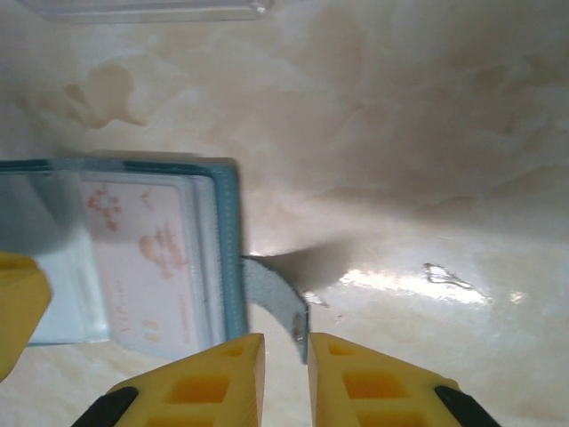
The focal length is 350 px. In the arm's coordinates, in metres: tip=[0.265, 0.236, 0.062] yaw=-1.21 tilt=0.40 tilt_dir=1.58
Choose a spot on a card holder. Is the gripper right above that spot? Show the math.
Card holder: pixel (133, 239)
Where the gripper would land: (335, 265)
Error right in the image ≈ -0.091 m
Error up in the image ≈ 0.003 m
Image right, in the arm's axes = (cos(yaw), sin(yaw)) = (cos(-1.21), sin(-1.21)) = (0.353, -0.936)
Image up, in the arm's axes = (-sin(yaw), cos(yaw)) = (0.936, 0.353)
Move = error right · image right + error up · image up = -0.091 · (0.353, -0.936) + 0.003 · (0.936, 0.353) = (-0.029, 0.086) m
Target = tip + move = (0.265, 0.236) + (-0.029, 0.086) = (0.236, 0.322) m
Distance to move = √((-0.029)² + 0.086²) = 0.091 m
Lined up (within 0.02 m)? 0.091 ≥ 0.02, so no
